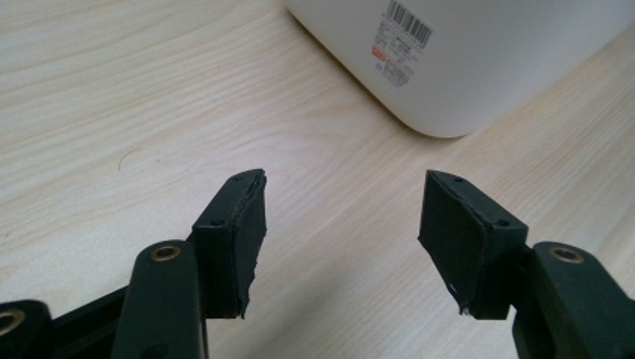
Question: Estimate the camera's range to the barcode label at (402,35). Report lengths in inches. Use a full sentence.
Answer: The depth of the barcode label at (402,35) is 5.7 in.

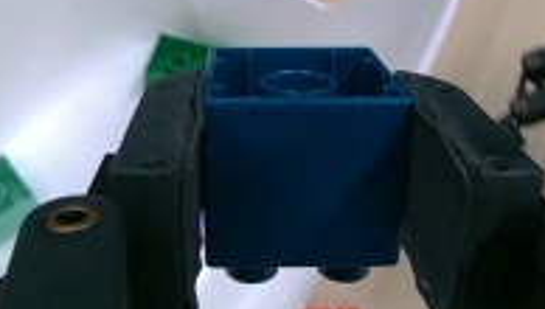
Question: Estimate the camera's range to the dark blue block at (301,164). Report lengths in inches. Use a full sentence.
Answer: The depth of the dark blue block at (301,164) is 3.7 in.

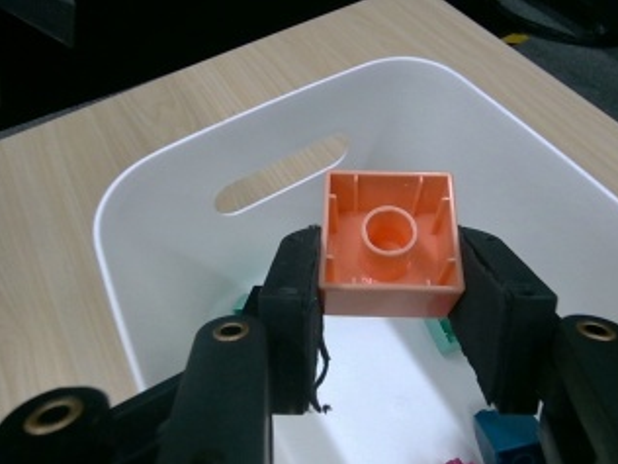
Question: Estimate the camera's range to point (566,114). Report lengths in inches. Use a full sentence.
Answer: The depth of point (566,114) is 15.2 in.

